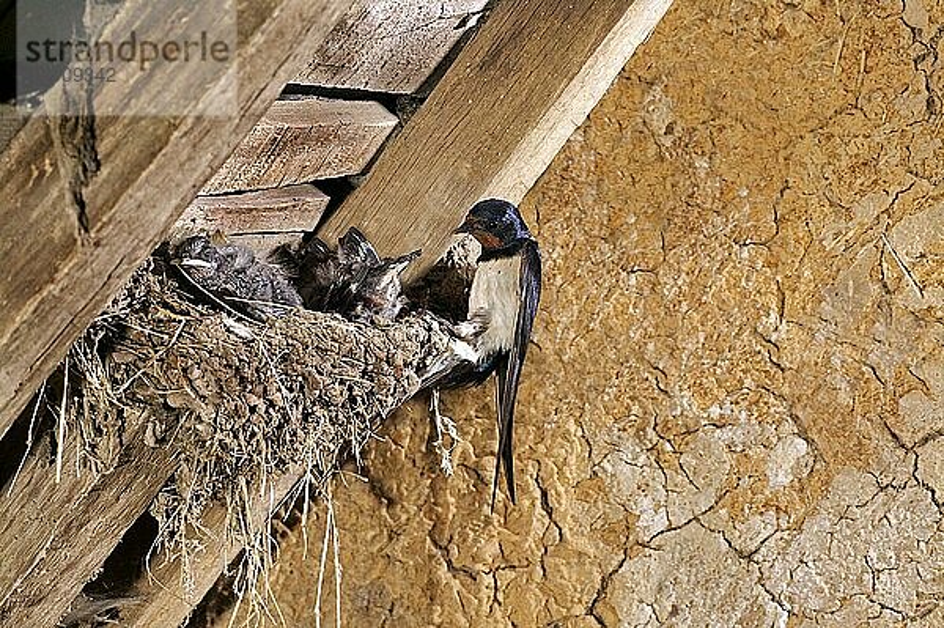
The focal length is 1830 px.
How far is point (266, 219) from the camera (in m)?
1.04
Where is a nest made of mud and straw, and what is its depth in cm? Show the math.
Position in the image: (236, 400)
Endpoints: (60, 419), (416, 391)
Apparent size = √((416 − 60)² + (419 − 391)²) = 357 px
Real size ≈ 17.9 cm
Distance = focal length × real size ÷ apparent size = 1830 × 17.9 ÷ 357 = 91.8 cm
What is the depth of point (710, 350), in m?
1.15
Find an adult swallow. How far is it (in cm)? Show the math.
Position in the image: (499, 315)
Endpoints: (493, 507), (502, 202)
Apparent size = √((502 − 493)² + (507 − 202)²) = 305 px
Real size ≈ 18.0 cm
Distance = focal length × real size ÷ apparent size = 1830 × 18.0 ÷ 305 = 108.0 cm
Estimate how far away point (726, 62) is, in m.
1.15
